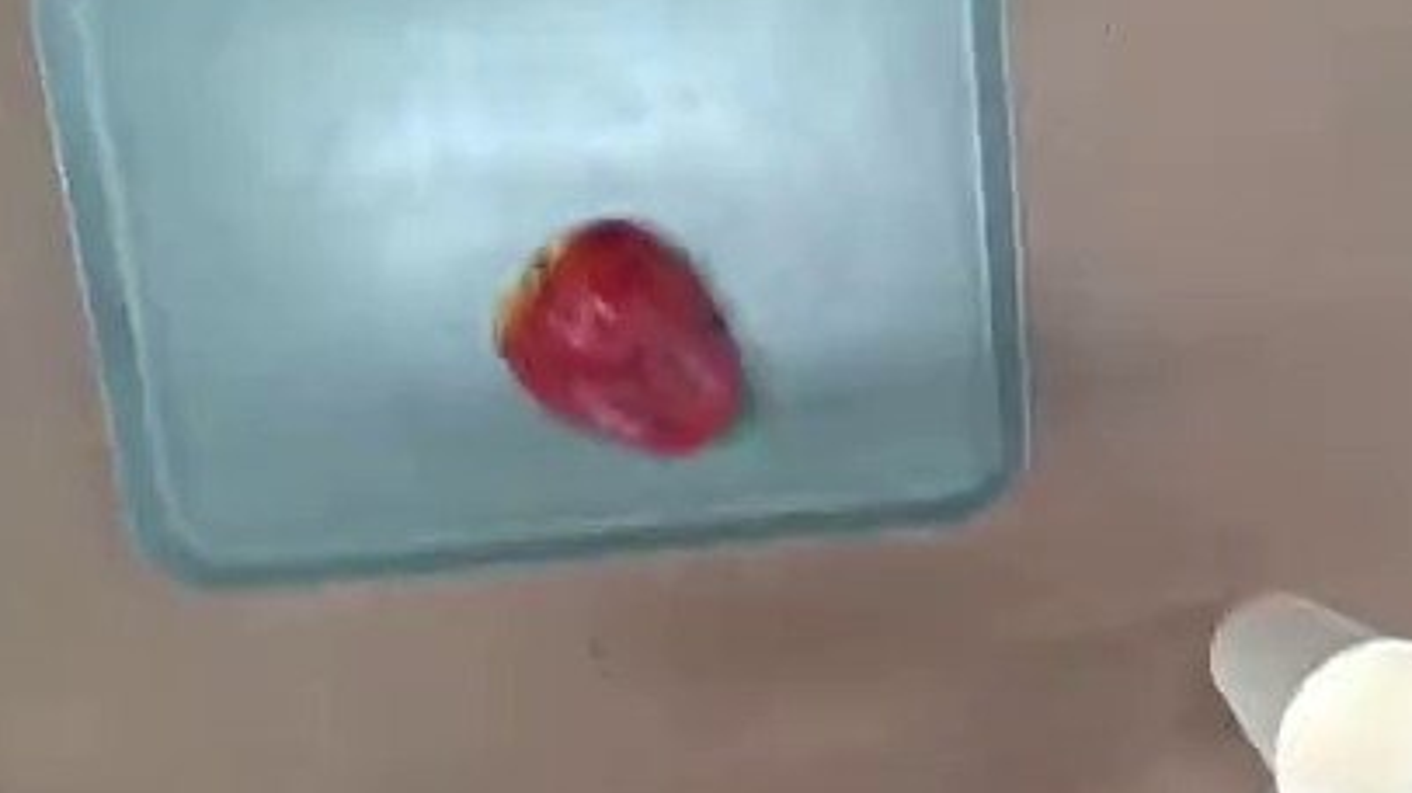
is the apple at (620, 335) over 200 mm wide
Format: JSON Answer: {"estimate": false}
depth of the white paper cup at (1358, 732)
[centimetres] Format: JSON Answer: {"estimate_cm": 46.3}
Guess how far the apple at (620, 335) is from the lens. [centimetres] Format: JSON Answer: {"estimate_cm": 45.7}
